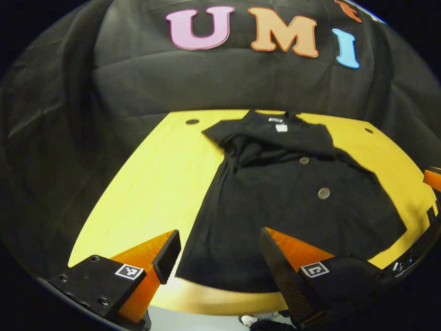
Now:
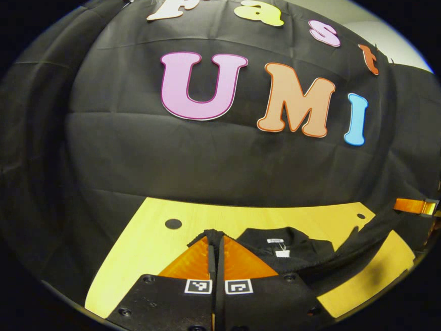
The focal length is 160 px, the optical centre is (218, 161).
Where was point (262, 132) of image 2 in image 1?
[258, 51]
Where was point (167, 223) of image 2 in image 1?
[187, 122]
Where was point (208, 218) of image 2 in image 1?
[221, 115]
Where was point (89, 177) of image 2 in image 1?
[119, 111]
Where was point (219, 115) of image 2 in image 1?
[220, 43]
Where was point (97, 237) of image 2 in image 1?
hidden
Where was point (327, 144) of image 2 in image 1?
[321, 62]
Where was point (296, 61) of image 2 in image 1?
[276, 6]
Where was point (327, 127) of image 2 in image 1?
[317, 50]
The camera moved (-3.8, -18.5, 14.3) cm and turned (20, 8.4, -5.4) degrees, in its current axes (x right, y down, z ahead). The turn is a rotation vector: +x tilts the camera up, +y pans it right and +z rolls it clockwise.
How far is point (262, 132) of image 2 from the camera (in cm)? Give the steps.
In image 1: (258, 51)
Lens distortion: too large to triangulate
Estimated depth ~ 53.6 cm
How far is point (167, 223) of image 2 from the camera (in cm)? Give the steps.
In image 1: (187, 122)
Lens distortion: too large to triangulate
Estimated depth ~ 41.5 cm
